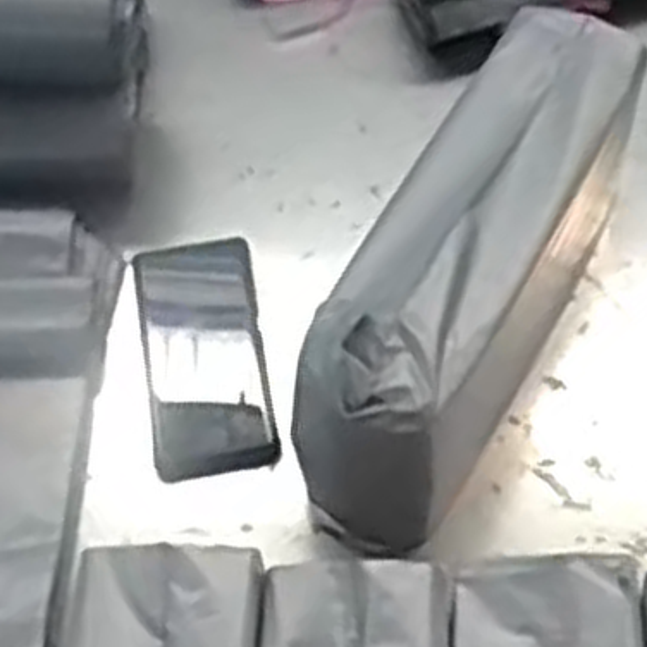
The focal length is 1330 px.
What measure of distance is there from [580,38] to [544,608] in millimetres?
370

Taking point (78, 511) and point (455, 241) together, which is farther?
point (78, 511)

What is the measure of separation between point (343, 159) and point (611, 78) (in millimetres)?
228

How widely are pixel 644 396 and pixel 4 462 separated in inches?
15.63

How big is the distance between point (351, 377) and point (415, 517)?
11.0cm

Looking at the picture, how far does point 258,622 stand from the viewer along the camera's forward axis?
611mm

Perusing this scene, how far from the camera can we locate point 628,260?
2.923 feet

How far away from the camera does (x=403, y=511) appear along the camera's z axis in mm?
720

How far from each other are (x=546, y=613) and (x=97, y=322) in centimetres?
39.3

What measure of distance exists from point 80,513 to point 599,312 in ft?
1.165

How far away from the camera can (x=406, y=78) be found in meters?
0.988

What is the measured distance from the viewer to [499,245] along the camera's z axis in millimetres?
729

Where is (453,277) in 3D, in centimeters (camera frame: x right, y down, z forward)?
(7.0, -2.4, 70.8)

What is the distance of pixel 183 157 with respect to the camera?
3.171 ft

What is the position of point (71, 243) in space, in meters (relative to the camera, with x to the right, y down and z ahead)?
(-0.168, -0.053, 0.906)

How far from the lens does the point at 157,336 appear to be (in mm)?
873

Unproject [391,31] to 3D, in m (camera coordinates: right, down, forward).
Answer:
(0.052, -0.220, 1.015)

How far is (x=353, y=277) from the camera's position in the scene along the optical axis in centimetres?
71.1

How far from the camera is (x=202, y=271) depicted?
2.939 feet
